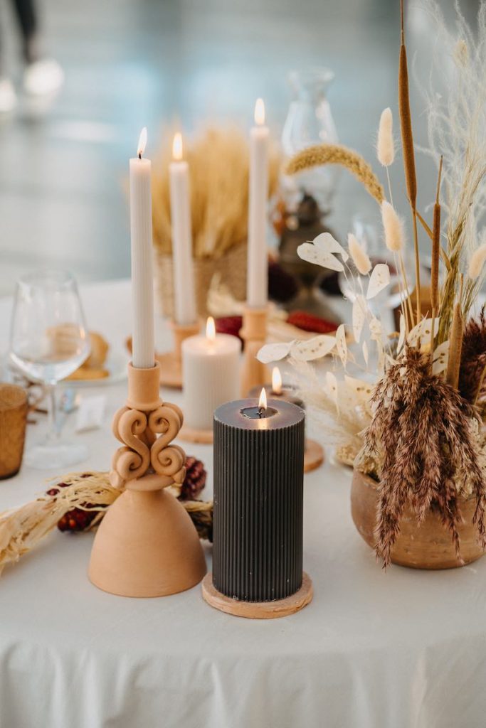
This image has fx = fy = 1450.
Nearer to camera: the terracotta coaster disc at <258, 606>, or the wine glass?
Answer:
terracotta coaster disc
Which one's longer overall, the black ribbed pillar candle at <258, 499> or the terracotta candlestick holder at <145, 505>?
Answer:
terracotta candlestick holder
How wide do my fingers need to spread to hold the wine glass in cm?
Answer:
7.7
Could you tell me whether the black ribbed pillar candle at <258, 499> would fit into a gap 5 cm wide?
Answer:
no
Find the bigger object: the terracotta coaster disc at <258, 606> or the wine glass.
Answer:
wine glass
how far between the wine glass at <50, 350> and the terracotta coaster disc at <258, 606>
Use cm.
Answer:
39.7
